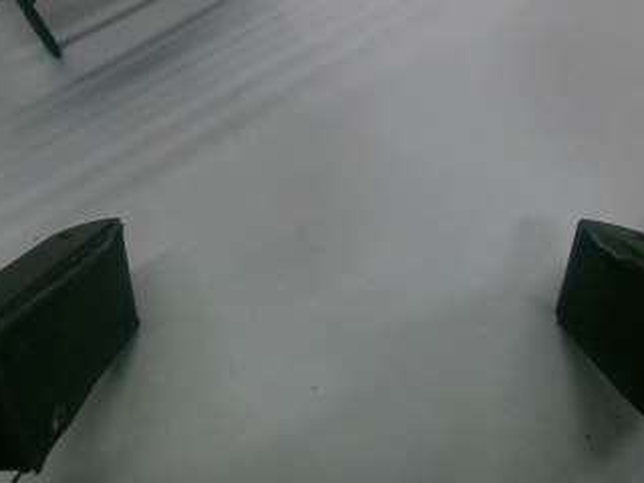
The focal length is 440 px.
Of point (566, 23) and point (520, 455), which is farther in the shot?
point (566, 23)

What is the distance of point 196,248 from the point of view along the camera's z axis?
0.342ft

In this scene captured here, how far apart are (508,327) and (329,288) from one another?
4.2cm

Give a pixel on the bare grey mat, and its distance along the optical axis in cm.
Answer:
[345,202], 11.0 cm

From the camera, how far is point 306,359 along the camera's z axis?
9.6 cm

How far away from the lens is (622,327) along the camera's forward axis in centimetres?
7.3

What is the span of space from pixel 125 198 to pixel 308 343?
0.058 metres

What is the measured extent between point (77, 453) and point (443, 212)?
97mm

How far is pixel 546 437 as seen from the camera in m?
0.091

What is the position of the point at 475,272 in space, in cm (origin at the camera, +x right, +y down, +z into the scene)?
(3.6, 0.7, 10.4)

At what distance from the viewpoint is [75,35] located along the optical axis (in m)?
0.128

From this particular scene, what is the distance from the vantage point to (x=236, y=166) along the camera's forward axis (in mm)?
113

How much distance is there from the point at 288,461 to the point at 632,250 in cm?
7.4

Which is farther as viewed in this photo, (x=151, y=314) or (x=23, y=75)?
(x=23, y=75)

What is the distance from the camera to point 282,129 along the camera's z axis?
0.117 metres

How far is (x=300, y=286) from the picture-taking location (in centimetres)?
10.1

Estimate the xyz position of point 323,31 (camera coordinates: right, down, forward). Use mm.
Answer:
(0, -63, 130)
